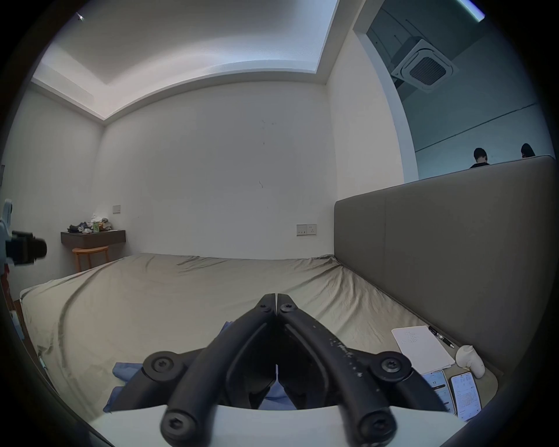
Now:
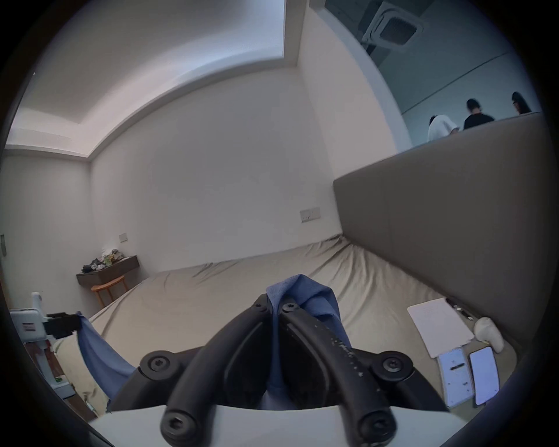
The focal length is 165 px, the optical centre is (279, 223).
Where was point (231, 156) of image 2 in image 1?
[243, 156]
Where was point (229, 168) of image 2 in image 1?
[238, 167]
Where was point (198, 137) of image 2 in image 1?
[216, 131]
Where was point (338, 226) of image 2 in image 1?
[331, 247]
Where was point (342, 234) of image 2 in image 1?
[333, 256]
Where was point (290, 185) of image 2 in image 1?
[293, 198]
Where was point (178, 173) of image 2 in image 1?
[187, 160]
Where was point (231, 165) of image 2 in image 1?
[241, 165]
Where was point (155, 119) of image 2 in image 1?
[179, 102]
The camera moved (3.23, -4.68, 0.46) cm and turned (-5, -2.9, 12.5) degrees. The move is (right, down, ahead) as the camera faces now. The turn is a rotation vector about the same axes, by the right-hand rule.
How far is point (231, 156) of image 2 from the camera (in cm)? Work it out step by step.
In image 1: (243, 156)
Lens distortion: too large to triangulate
Depth by eye ≈ 133.7 cm
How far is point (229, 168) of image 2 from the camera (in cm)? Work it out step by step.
In image 1: (238, 167)
Lens distortion: small
Without the rotation = (238, 167) rotated by (5, 2.9, -12.5) degrees = (233, 161)
Disparity in y = 161 − 168 = -7 px, too small to triangulate
Depth by eye ≈ 134.8 cm
